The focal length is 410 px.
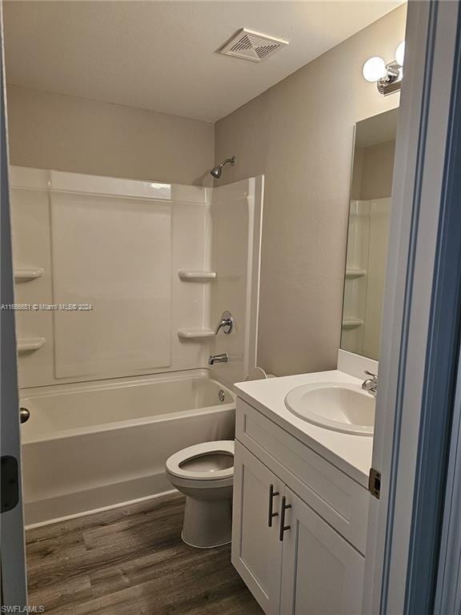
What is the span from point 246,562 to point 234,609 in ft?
0.68

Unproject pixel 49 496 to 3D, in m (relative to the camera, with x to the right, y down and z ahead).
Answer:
(-0.99, 1.03, 2.26)

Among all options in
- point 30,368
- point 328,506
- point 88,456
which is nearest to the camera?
point 328,506

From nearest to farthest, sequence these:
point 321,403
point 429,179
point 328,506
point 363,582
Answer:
point 429,179 → point 363,582 → point 328,506 → point 321,403

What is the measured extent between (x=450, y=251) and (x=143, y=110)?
280 centimetres

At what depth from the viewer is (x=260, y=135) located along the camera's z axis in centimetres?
263

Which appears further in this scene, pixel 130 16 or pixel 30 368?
pixel 30 368

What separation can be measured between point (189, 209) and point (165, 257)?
42 cm

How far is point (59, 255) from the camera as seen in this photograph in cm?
280

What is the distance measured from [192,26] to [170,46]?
22 centimetres

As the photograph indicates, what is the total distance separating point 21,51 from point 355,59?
1702 mm

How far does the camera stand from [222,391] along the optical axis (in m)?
3.04

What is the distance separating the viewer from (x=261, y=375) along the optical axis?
2342 mm

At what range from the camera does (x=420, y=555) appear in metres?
0.83

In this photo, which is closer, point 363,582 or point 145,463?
point 363,582

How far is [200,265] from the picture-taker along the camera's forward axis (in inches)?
131

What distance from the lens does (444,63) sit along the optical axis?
708 mm

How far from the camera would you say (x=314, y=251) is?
216cm

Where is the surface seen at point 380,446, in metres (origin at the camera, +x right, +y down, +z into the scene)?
(0.32, 0.29, 0.87)

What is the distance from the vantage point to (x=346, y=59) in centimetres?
190

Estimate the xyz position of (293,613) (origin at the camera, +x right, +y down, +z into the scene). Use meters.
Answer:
(0.21, 1.03, 1.39)

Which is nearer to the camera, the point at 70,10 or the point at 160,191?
the point at 70,10

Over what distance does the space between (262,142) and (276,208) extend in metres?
0.47
